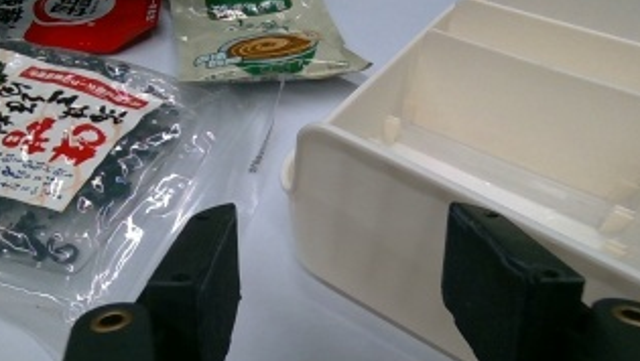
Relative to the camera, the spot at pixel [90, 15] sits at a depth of 359 mm.
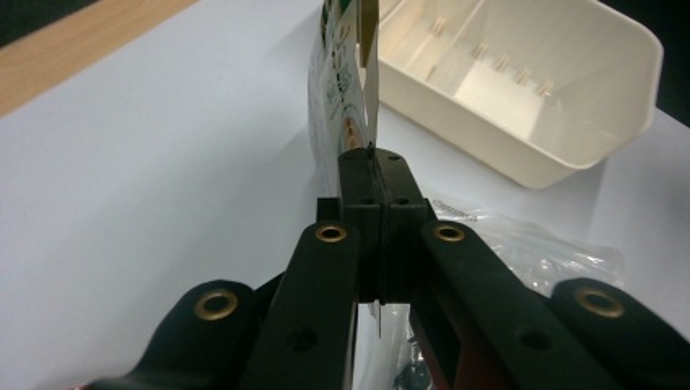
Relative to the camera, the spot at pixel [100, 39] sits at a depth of 293 mm.
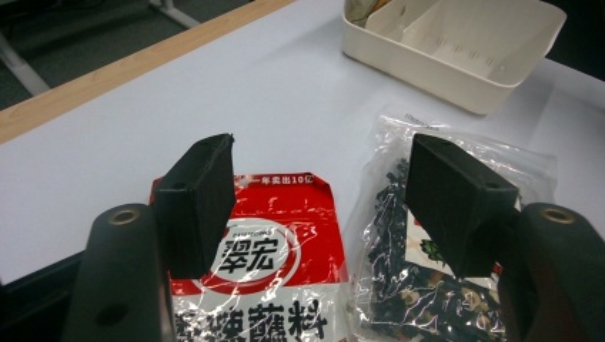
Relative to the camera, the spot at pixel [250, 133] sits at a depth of 328 mm.
